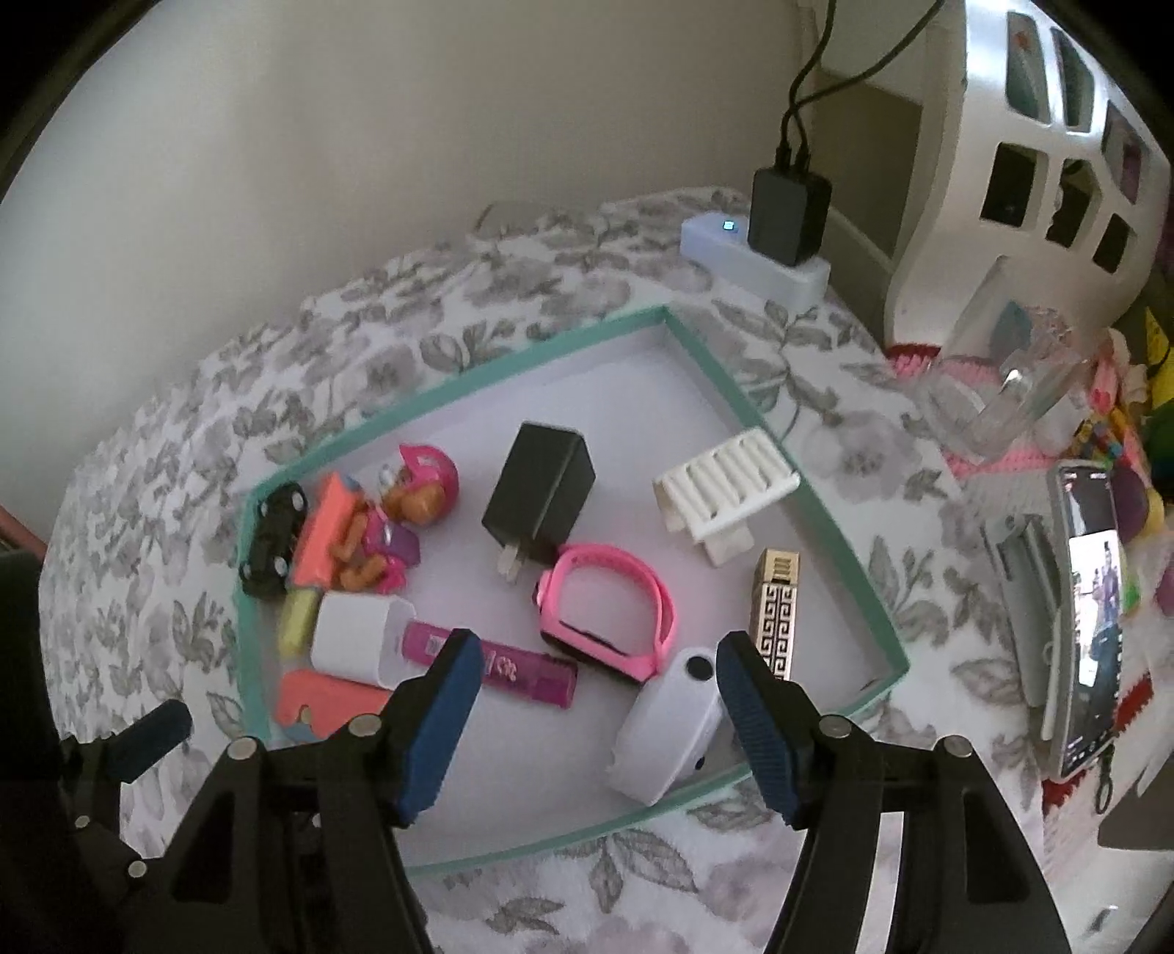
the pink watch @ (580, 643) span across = 6 centimeters.
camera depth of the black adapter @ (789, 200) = 21 centimeters.
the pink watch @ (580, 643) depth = 17 centimeters.
